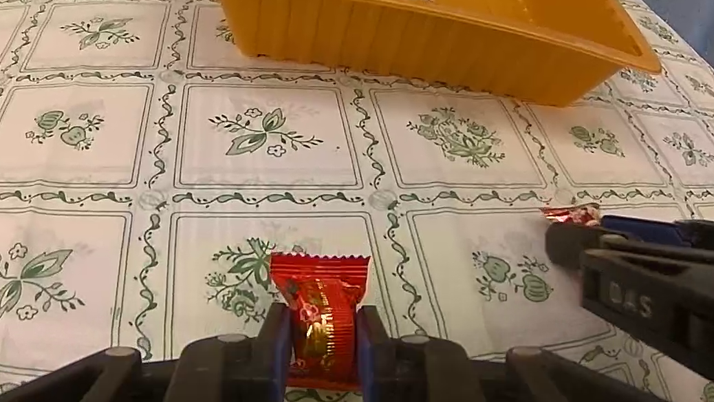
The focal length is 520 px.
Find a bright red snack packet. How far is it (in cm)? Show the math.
Position in the image: (323, 291)
Edges: (314, 387), (320, 256)
Apparent size = √((320 − 314)² + (387 − 256)²) = 131 px
True size ≈ 4.1 cm
Depth = focal length × true size ÷ apparent size = 520 × 4.1 ÷ 131 = 16.3 cm
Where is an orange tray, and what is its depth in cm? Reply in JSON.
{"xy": [479, 27], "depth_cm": 24.1}
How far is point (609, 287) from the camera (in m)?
0.140
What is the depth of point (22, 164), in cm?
20.8
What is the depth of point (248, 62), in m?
0.281
